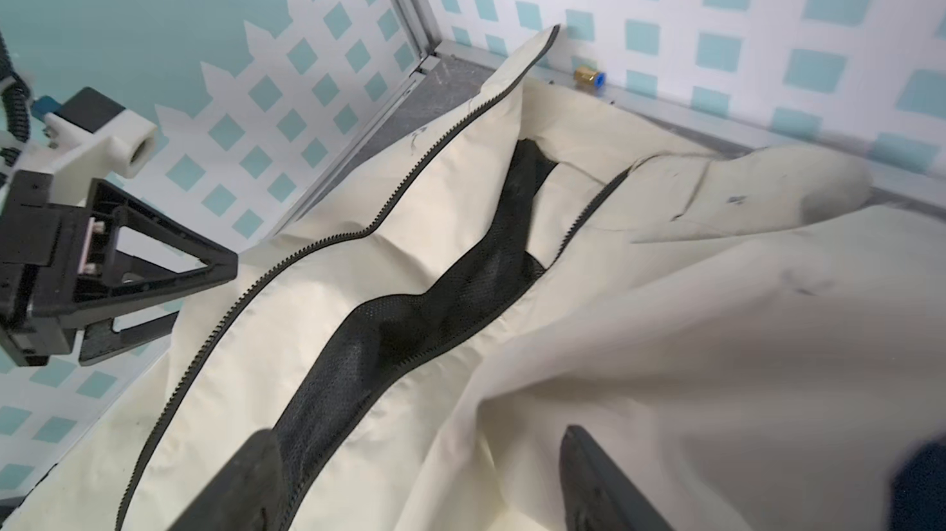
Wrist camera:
Project the fingertip-to-zipper teeth seen at column 348, row 235 vector onto the approach axis: how long is it? (Unit: inches)
9.4
Need the left-right offset of the zipper teeth seen at column 348, row 235 wrt the fingertips. (Unit: inches) Count left as positive.
2.4
